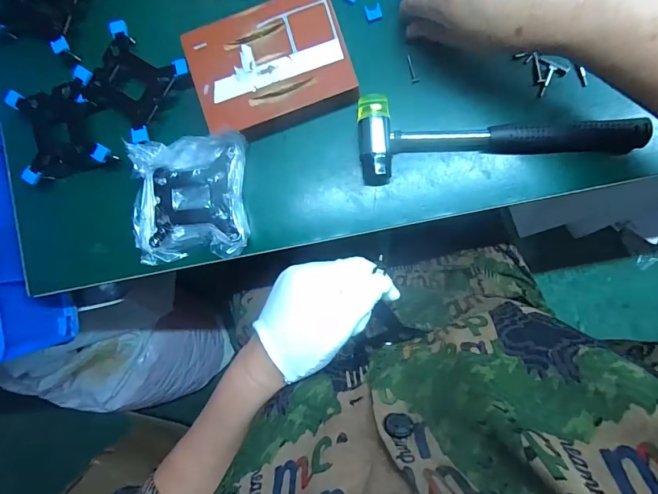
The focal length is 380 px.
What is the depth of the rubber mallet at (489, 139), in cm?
33.3
